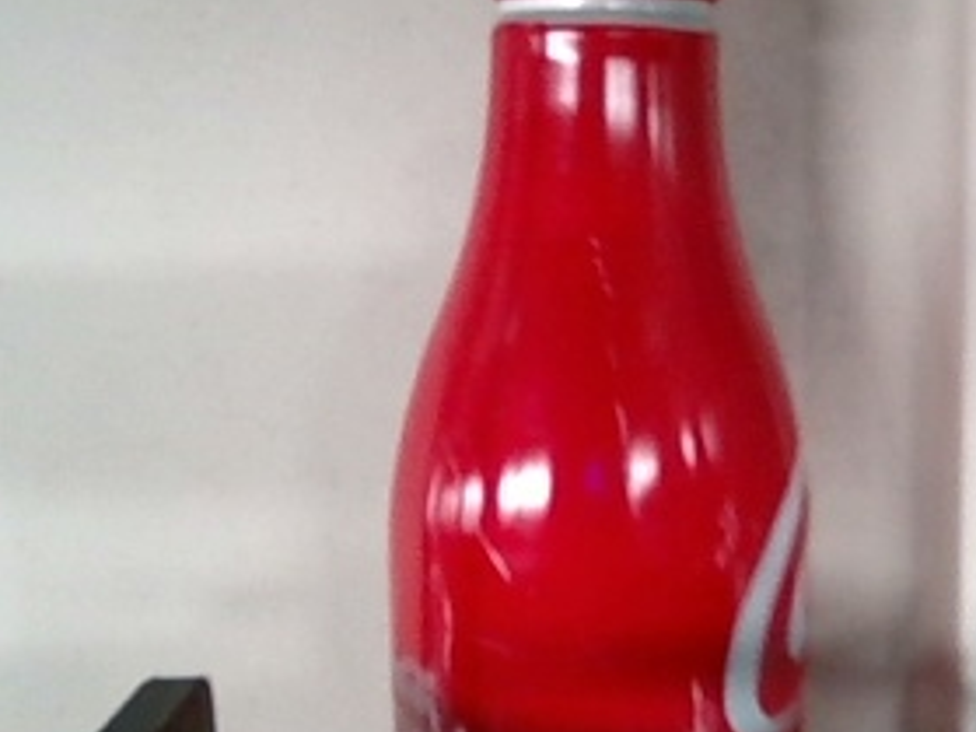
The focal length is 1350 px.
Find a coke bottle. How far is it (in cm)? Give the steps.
Location: (599, 551)
Edges: (400, 458), (799, 458)
Size in pixels = 799 − 400 = 399 px
Real size ≈ 4.9 cm
Distance = focal length × real size / size in pixels = 1350 × 4.9 / 399 = 16.6 cm
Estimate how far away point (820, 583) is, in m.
0.201
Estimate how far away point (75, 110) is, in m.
0.207
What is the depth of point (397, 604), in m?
0.167
